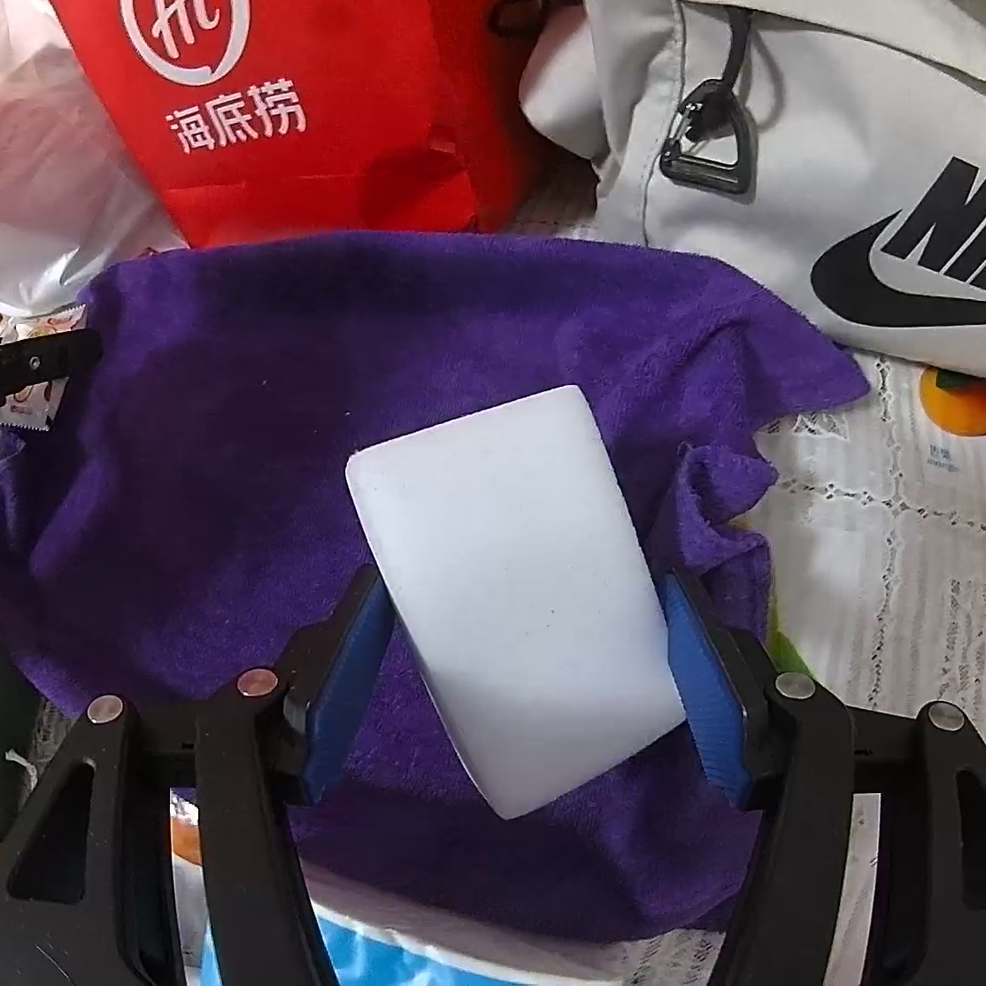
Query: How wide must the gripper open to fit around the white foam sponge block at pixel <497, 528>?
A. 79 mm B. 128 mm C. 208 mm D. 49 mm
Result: D. 49 mm
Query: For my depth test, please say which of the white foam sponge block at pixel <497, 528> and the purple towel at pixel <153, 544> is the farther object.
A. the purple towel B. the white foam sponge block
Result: A. the purple towel
